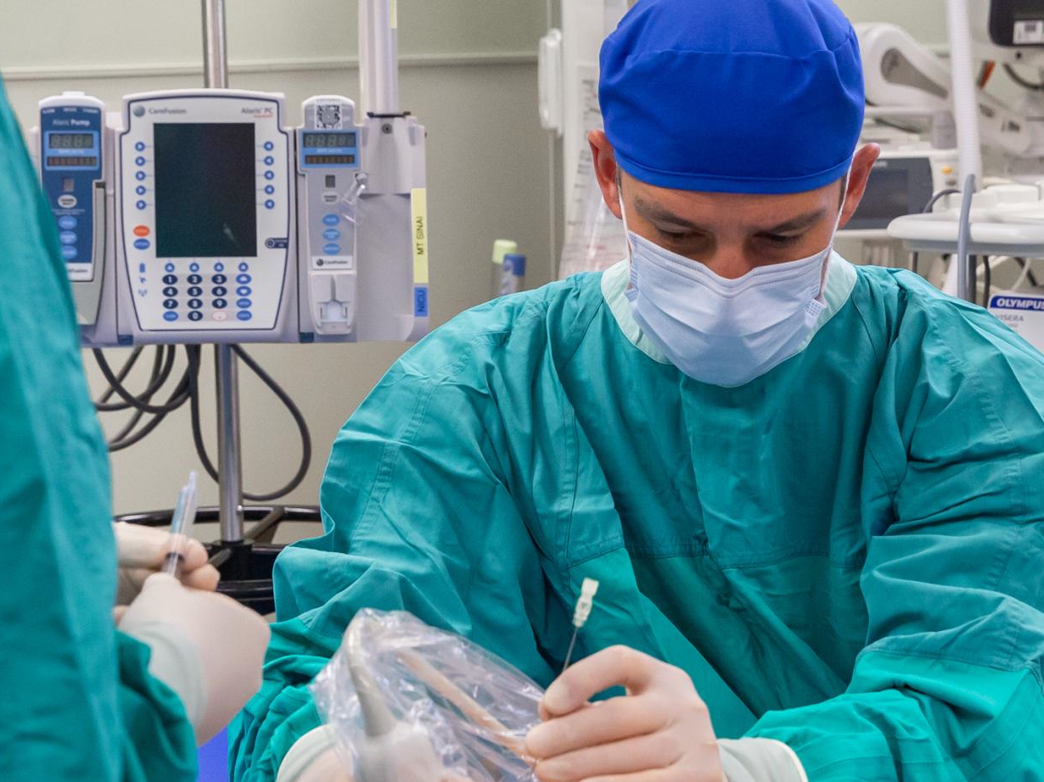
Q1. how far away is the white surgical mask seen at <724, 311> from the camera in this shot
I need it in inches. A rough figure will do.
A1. 77 inches

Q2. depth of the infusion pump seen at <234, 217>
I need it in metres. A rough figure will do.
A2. 3.14 metres

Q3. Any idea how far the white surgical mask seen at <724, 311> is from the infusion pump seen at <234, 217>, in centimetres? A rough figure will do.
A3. 130 centimetres

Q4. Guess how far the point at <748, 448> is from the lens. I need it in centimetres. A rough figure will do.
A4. 198 centimetres

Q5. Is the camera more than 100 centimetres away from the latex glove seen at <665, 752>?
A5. yes

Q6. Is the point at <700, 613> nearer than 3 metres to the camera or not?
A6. yes

